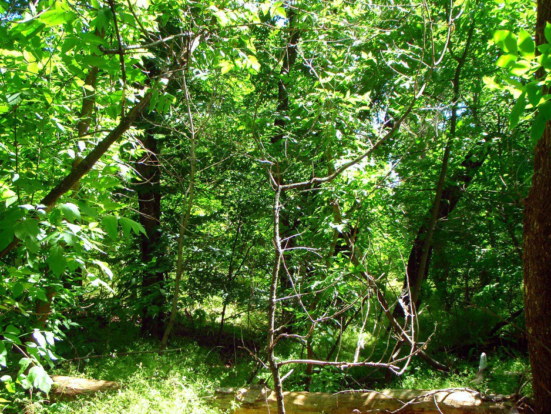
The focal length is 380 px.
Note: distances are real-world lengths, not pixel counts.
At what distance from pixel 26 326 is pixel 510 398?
4.59m

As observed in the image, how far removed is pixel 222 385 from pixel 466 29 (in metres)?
5.55

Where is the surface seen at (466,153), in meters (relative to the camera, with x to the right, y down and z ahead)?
(2.50, -0.70, 4.94)

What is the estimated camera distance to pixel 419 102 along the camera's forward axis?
174 inches

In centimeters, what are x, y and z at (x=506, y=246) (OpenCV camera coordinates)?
(332, 57, 543)

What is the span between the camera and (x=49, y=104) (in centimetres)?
221

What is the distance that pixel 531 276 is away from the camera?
2747 millimetres

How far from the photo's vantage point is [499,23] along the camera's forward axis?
402cm

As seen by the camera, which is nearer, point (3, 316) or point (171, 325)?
point (3, 316)

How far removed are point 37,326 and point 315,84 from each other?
3439mm

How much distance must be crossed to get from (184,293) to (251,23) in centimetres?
474

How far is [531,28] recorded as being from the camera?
3.92 m

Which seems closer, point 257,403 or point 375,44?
point 257,403

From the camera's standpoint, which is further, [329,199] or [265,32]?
[265,32]

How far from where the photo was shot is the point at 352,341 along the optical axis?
21.4ft

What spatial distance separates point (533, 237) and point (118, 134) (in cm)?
283

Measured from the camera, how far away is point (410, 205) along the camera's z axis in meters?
5.98

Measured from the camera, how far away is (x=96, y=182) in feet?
6.39

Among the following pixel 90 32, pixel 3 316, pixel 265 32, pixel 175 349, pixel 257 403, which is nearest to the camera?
pixel 90 32

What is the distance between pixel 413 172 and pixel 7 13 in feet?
14.6

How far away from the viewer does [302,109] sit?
4.82 metres

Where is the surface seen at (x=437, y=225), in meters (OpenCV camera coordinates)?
(2.45, 0.28, 5.70)

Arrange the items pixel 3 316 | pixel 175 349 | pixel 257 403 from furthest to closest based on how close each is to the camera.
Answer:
1. pixel 175 349
2. pixel 257 403
3. pixel 3 316
